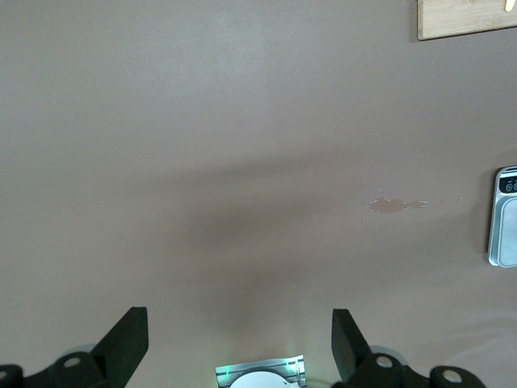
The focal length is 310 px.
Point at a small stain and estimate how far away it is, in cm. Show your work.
Position in the image: (383, 205)
Edges: (370, 205), (427, 205)
Apparent size = 427 - 370 = 57 px
Physical size ≈ 11.3 cm
Depth = focal length · physical size / apparent size = 310 · 11.3 / 57 = 61.5 cm
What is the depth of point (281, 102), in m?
0.521
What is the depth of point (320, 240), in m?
0.603
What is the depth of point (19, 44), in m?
0.472
